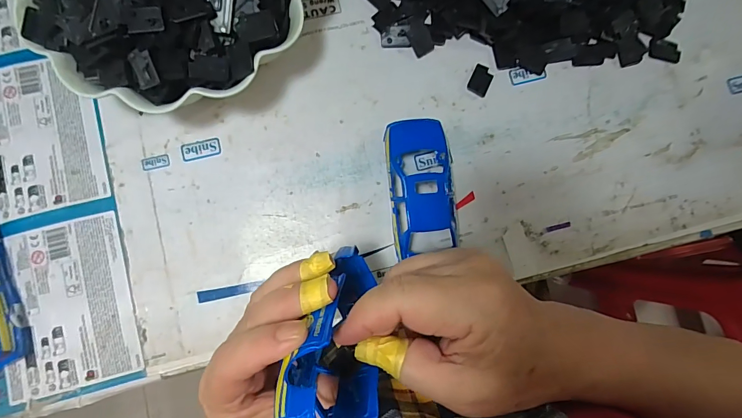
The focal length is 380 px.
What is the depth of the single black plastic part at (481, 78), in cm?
34.4
